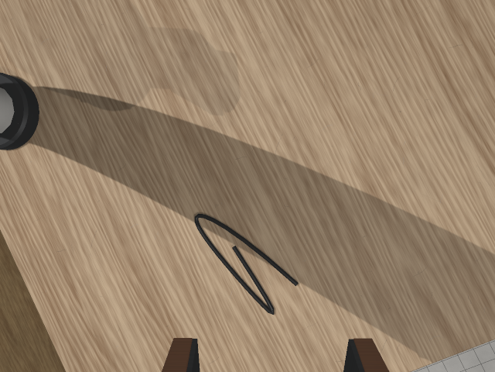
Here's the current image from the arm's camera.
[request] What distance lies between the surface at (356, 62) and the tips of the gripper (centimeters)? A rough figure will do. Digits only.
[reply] 31
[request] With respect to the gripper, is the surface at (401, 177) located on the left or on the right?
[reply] right
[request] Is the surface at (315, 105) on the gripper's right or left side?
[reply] right
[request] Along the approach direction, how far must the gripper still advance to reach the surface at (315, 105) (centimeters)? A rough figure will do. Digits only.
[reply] 27
